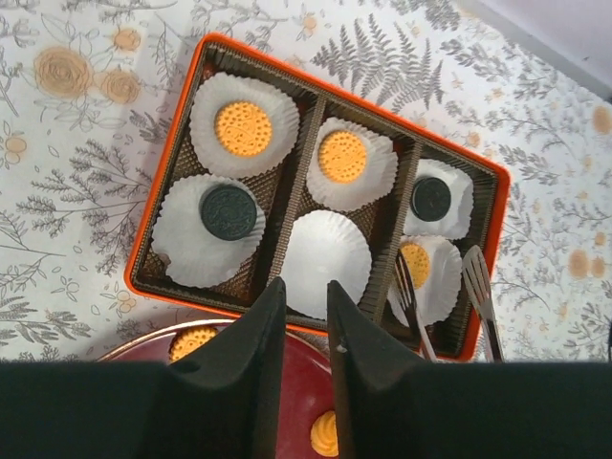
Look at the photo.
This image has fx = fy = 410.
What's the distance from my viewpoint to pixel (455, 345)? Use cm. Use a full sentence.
From the viewpoint of this photo, pixel (455, 345) is 40.4 cm away.

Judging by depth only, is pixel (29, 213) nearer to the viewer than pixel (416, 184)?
Yes.

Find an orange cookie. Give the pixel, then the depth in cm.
(418, 263), 42.0 cm

